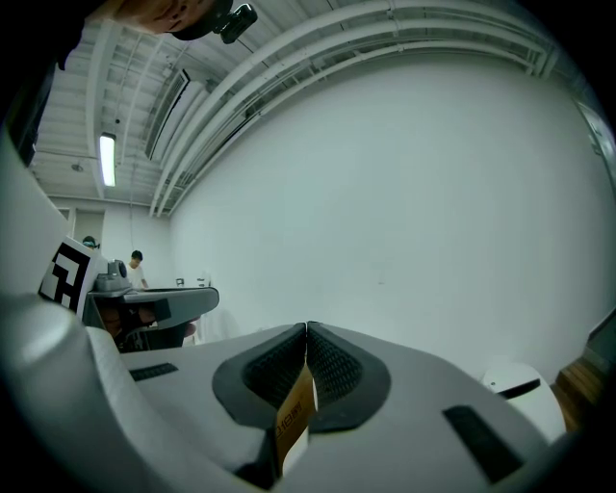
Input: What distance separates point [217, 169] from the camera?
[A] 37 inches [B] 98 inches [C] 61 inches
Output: C
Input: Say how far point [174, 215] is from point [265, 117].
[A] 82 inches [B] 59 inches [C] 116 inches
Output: C
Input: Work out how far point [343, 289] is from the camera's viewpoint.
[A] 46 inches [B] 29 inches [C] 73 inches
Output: B
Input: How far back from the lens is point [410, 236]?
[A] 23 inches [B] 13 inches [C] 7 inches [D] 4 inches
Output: A
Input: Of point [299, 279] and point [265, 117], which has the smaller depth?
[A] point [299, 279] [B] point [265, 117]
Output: A
